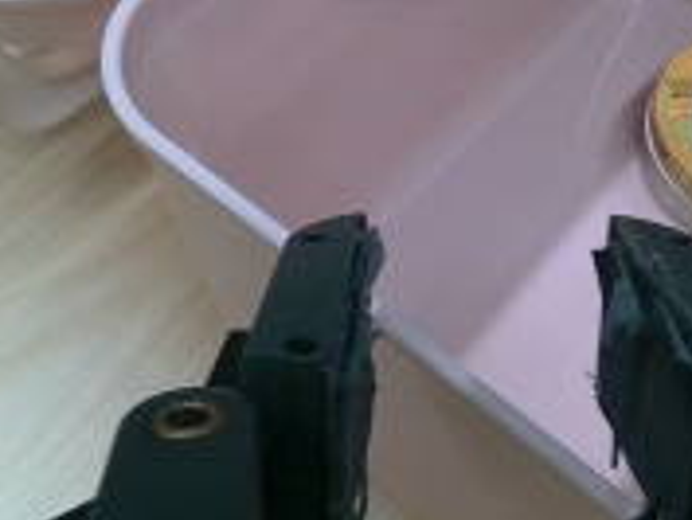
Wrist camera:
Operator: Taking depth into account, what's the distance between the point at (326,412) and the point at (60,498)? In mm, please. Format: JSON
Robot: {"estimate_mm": 179}
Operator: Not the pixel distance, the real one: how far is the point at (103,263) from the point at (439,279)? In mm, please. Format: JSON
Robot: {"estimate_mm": 102}
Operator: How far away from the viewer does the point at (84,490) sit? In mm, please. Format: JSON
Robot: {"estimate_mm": 232}
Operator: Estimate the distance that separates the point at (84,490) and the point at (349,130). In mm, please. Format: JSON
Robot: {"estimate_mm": 119}
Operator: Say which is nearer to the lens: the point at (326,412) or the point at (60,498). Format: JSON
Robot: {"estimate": "point at (326,412)"}
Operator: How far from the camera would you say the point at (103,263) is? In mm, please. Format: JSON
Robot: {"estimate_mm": 264}
